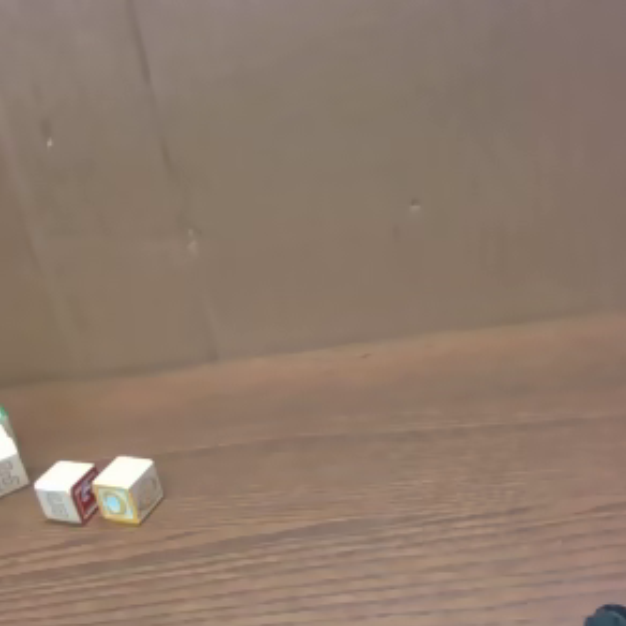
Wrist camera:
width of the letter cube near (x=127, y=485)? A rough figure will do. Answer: About 5 cm.
